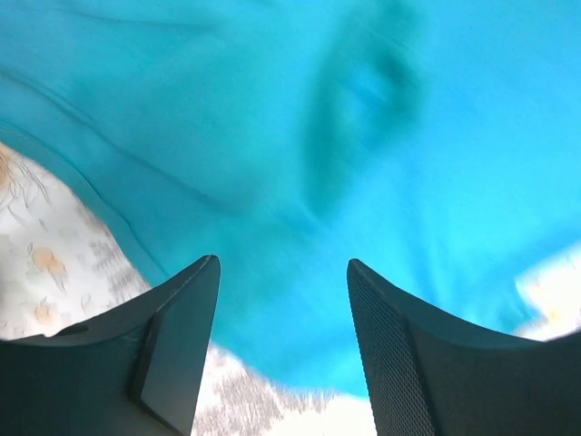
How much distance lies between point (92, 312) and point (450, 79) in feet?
0.89

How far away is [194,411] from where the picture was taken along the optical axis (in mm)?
116

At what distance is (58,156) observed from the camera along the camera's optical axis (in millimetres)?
194

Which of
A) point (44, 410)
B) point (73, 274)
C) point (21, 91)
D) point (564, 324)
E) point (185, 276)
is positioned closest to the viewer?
point (44, 410)

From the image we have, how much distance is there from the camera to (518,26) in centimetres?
19.7

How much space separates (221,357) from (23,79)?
21.6cm

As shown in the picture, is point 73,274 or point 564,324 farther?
point 564,324

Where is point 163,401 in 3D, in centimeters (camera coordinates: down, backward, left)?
(4.4, -8.6, 2.9)

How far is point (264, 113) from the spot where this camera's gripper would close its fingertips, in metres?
0.09

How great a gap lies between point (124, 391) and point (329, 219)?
0.18 m

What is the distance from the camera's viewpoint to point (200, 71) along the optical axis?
0.611 ft

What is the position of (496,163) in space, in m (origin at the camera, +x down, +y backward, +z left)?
(-0.038, -0.233, -0.141)

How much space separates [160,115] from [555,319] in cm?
35.8

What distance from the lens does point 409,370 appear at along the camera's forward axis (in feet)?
0.24

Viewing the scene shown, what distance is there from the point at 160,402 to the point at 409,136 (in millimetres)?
195

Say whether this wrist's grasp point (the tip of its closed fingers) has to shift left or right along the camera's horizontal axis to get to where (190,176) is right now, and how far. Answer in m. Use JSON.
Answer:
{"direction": "left", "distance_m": 0.053}

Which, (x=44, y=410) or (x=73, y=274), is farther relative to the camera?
(x=73, y=274)

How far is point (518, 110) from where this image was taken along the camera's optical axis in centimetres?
21.9

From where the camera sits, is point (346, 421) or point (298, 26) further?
point (346, 421)

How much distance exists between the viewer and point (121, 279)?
23.2 centimetres

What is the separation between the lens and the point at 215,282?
0.15m

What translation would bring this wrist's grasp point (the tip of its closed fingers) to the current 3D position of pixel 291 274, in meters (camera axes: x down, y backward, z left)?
(0.019, -0.096, -0.007)

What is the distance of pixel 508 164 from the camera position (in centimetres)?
23.5

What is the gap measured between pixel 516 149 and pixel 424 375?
22.0 cm

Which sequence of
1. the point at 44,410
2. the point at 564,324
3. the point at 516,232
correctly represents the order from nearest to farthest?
the point at 44,410, the point at 516,232, the point at 564,324

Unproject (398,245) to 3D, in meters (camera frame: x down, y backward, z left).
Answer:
(0.017, -0.250, -0.081)

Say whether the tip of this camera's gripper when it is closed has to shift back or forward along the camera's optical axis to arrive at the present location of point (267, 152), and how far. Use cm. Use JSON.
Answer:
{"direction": "forward", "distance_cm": 6.0}
